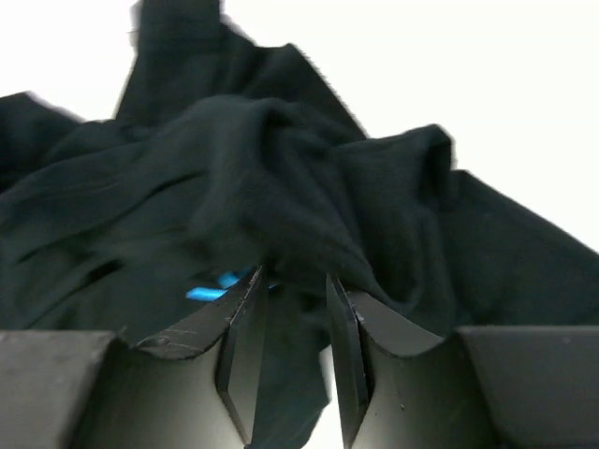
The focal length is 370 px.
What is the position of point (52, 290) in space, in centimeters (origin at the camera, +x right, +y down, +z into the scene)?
(-13.7, 3.8, 20.5)

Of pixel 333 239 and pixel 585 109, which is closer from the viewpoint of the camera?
pixel 333 239

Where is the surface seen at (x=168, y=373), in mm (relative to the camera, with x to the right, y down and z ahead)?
(-21, 25, 62)

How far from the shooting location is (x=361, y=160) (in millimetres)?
158

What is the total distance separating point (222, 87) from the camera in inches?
7.99

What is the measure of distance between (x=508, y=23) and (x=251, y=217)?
171mm

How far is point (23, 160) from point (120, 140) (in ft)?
0.222

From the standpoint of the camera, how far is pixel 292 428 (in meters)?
0.205

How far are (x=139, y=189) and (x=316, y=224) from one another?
0.090 meters

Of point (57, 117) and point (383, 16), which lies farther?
point (57, 117)

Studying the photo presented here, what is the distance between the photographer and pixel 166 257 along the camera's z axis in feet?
0.545

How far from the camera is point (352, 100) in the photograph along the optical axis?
21.1cm

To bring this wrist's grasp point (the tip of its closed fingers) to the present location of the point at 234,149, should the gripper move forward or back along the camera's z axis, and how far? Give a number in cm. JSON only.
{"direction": "back", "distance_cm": 2.1}

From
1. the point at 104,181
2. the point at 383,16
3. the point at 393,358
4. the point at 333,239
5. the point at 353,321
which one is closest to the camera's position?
the point at 393,358

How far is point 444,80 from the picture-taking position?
198mm

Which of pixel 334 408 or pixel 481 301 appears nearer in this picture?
pixel 481 301

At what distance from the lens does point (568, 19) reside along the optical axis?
18.1 centimetres

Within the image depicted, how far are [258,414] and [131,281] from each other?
9.7 cm

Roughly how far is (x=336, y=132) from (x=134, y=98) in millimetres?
124

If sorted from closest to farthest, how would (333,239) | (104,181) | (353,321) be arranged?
(353,321) → (333,239) → (104,181)

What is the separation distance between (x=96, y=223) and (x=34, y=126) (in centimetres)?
10.0

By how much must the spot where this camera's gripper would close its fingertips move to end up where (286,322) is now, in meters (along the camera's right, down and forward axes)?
(-0.005, 0.028, 0.032)

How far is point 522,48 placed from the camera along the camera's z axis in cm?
18.7

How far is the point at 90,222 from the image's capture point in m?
0.176

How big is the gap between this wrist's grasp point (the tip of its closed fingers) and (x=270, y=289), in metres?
0.031

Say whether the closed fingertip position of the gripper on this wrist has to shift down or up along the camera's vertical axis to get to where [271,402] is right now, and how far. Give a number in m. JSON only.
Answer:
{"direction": "down", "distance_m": 0.074}

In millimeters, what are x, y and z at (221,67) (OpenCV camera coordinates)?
(-42, -86, 204)
